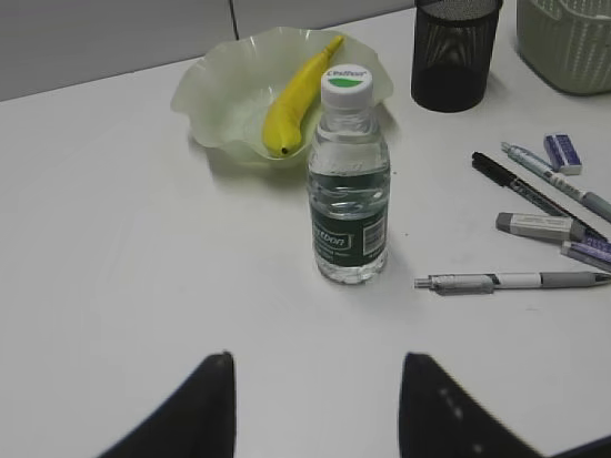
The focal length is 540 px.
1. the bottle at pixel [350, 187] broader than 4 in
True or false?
False
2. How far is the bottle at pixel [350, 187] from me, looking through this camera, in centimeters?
Looks like 35.7 cm.
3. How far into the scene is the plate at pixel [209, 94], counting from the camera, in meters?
0.572 m, roughly.
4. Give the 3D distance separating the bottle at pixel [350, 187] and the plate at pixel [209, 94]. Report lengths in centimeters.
They're about 27.8 cm apart.
